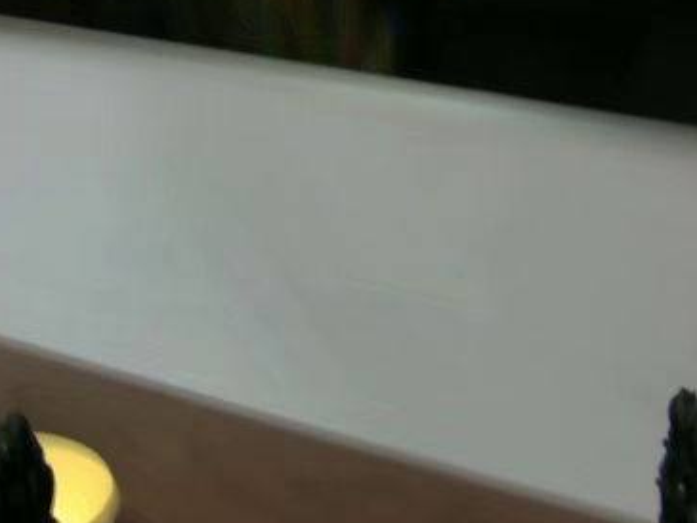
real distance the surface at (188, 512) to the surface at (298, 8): 52.6 centimeters
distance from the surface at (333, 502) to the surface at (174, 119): 42.3 centimeters
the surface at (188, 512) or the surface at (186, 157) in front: the surface at (188, 512)
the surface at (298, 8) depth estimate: 68.7 centimeters
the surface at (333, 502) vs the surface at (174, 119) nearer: the surface at (333, 502)
